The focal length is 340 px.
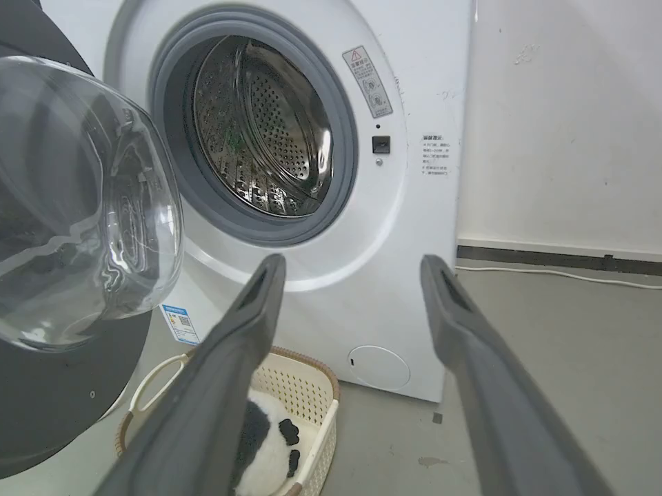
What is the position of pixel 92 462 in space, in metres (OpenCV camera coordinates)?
(-0.431, 0.389, 0.612)

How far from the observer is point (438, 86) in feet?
1.149

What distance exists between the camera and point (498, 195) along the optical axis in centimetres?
90.9

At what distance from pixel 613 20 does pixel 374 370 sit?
85.2cm

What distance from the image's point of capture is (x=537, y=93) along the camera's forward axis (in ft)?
2.487

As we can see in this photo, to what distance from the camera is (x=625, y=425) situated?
54.9 cm

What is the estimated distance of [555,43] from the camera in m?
0.700

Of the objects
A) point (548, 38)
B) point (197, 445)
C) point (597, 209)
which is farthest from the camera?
point (597, 209)

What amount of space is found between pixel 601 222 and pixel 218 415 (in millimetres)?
1069

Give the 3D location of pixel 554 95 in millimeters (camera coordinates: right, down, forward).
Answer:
(513, -352, 747)

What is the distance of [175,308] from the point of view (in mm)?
744

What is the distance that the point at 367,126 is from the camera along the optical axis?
0.418 meters

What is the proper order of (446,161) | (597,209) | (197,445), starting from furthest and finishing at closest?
(597,209) → (446,161) → (197,445)

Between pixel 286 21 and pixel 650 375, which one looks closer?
pixel 286 21

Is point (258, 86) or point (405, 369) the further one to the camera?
point (258, 86)

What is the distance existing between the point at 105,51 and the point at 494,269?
1005 millimetres

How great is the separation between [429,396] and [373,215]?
36.0 cm

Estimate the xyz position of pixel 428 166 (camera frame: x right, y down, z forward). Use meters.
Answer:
(0.115, -0.097, 0.395)

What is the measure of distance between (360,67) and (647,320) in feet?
2.825

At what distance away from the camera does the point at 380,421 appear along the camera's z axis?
0.621m

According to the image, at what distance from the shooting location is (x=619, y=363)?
65.4 centimetres

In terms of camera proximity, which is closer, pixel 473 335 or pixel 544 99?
pixel 473 335

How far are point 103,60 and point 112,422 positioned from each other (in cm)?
65.3
